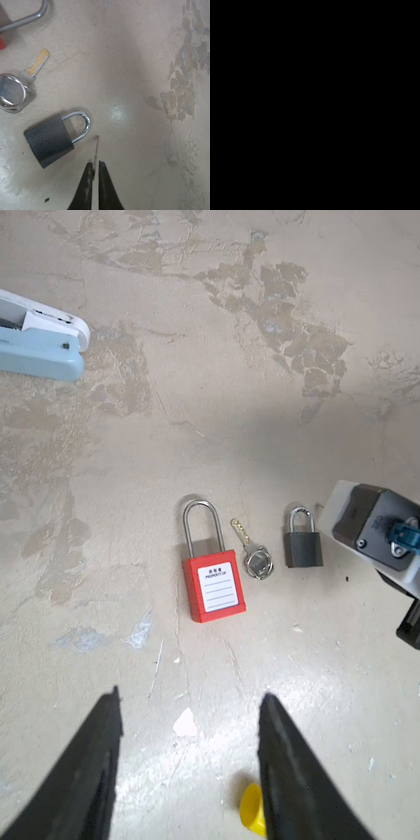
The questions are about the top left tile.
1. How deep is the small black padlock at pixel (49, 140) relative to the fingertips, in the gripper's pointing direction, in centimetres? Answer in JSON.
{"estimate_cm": 0.8}
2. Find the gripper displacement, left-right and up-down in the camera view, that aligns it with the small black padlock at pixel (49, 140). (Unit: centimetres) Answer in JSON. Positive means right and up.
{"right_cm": -3.5, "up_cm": 2.3}
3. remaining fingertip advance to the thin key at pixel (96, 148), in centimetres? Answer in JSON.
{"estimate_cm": 2.9}
